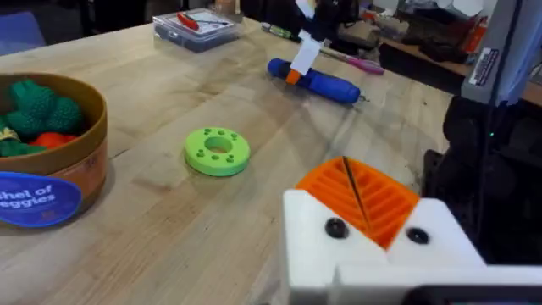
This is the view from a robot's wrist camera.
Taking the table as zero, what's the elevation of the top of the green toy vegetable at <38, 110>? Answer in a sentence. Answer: The top of the green toy vegetable at <38, 110> is 9.9 cm above the table.
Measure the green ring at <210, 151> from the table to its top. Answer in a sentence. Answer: In this pose, the height of the green ring at <210, 151> is 2.1 cm.
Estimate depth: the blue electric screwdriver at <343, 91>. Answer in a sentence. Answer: The distance between the camera and the blue electric screwdriver at <343, 91> comes out to 63.1 cm.
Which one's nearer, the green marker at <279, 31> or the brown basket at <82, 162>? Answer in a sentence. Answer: In the comparison between the green marker at <279, 31> and the brown basket at <82, 162>, the closer to the camera is the brown basket.
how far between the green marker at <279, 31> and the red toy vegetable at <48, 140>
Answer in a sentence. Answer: Going straight from the green marker at <279, 31> to the red toy vegetable at <48, 140> covers 77.7 cm.
